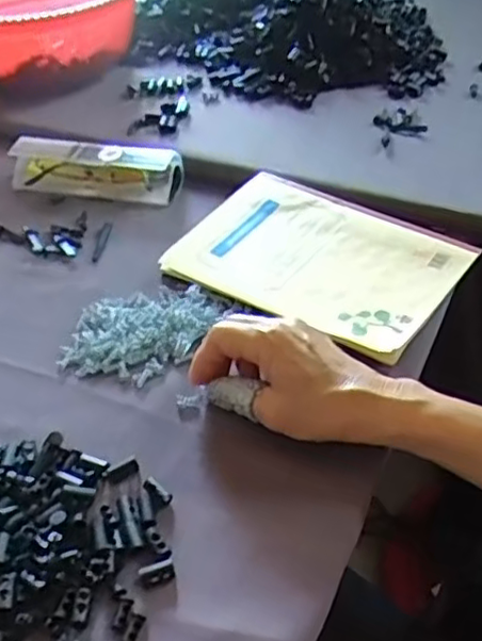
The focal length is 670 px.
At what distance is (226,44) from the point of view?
0.836m

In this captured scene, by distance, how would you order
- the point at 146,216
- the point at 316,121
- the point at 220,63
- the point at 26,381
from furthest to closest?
1. the point at 220,63
2. the point at 316,121
3. the point at 146,216
4. the point at 26,381

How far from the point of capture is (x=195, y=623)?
32.4 centimetres

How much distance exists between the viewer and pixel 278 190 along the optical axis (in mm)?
598

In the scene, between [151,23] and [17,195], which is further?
[151,23]

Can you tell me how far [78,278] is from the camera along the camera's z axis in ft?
1.840

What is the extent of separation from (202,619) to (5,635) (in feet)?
0.315

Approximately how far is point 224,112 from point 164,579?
540 millimetres

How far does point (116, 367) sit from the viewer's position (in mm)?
470

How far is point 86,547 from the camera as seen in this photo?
1.166 ft

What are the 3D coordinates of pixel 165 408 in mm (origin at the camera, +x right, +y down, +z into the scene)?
(-48, 58, 438)

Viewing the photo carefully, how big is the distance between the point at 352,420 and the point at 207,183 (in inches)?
14.01

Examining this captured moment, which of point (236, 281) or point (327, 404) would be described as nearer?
point (327, 404)

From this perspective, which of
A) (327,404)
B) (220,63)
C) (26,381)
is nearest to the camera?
(327,404)

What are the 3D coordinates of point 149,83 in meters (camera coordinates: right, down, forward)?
(-0.097, -0.256, 0.784)

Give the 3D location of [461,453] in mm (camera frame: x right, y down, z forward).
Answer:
(123, 74, 362)

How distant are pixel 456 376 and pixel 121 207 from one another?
0.359 metres

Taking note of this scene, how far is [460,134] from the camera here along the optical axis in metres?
0.662

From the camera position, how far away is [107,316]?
508 millimetres

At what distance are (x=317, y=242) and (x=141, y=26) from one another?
0.470 m

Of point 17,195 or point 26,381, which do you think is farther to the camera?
point 17,195

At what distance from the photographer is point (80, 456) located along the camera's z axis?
40.9cm

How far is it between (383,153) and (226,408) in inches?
13.53
